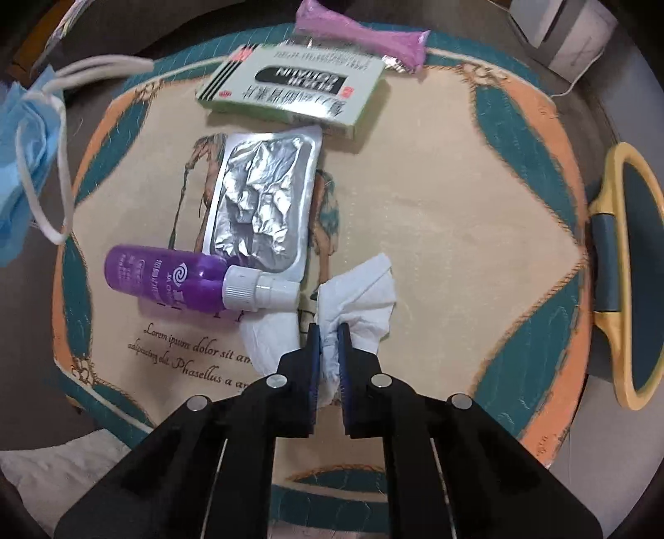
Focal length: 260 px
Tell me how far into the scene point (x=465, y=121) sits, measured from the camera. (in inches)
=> 5.3
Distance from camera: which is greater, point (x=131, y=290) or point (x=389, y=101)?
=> point (x=389, y=101)
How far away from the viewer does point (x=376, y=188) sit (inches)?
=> 5.5
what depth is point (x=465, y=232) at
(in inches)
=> 5.0
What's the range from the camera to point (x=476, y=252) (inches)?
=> 4.9
